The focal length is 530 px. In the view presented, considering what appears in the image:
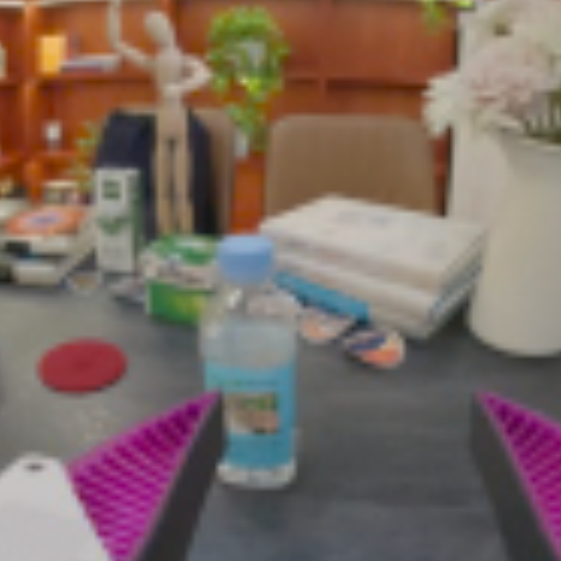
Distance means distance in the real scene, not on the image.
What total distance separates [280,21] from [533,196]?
232.9 centimetres

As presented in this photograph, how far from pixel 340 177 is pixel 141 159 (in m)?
0.50

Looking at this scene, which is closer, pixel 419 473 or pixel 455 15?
pixel 419 473

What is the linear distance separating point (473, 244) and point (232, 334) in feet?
1.22

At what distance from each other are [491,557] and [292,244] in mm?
414

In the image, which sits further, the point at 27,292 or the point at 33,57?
the point at 33,57

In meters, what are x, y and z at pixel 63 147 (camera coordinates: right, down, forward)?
(-1.305, -0.731, 2.868)

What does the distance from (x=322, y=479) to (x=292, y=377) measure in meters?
0.09

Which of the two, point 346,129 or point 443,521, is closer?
point 443,521

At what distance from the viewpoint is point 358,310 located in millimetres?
555

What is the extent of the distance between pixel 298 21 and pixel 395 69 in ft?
1.80

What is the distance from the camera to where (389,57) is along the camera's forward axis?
7.947 feet

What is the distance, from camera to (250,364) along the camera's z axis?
1.012 ft

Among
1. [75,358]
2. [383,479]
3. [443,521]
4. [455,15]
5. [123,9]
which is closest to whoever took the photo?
[443,521]

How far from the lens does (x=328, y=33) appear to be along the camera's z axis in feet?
7.66

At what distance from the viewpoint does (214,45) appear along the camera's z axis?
2304 millimetres

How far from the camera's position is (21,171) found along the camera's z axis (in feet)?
9.34

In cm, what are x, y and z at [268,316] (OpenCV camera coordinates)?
(-0.7, 2.1, 30.4)

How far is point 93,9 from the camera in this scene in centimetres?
249.7

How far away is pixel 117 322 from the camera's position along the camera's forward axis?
1.855 ft

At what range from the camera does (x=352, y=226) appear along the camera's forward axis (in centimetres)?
61.6

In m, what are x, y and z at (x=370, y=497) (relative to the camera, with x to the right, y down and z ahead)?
(0.057, 0.152, 0.339)

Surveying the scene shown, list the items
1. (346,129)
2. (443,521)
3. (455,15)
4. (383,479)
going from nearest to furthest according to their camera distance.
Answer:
(443,521) → (383,479) → (346,129) → (455,15)
